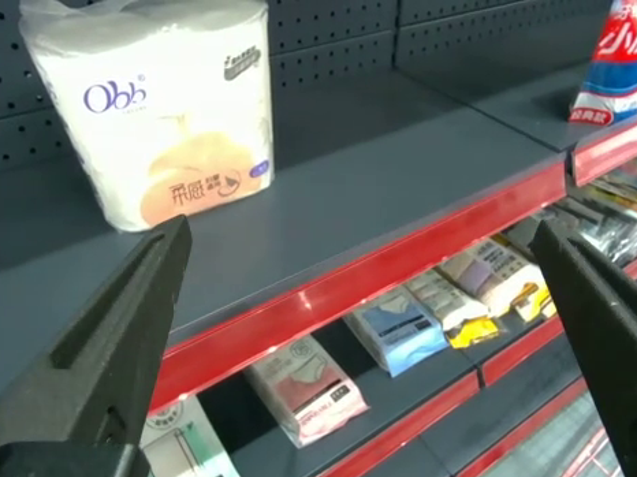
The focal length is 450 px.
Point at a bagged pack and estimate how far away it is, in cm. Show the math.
Location: (151, 66)
Endpoints: (60, 115), (269, 115)
Size in the image = 269 - 60 = 209 px
Actual size ≈ 16.1 cm
Distance from the camera = focal length × actual size / size in the image = 450 × 16.1 / 209 = 34.7 cm
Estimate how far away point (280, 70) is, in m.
0.596
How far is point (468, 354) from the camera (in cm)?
79.1
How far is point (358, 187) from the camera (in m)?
0.443
